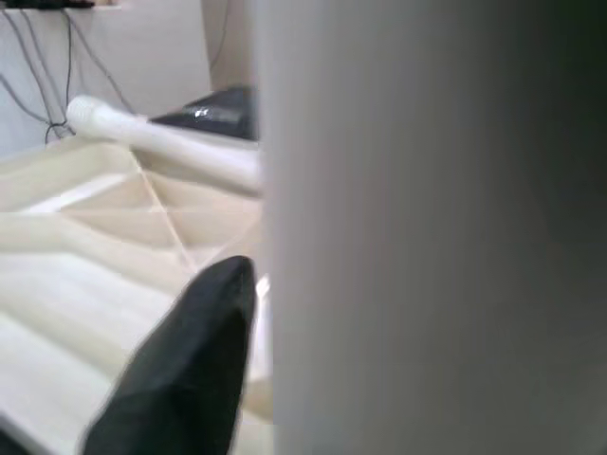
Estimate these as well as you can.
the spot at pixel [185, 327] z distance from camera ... 6.7 cm
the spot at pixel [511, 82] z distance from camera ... 5.1 cm
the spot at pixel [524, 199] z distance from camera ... 5.5 cm
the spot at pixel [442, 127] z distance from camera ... 5.5 cm
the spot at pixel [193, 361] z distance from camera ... 6.2 cm
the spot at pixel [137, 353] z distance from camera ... 6.9 cm
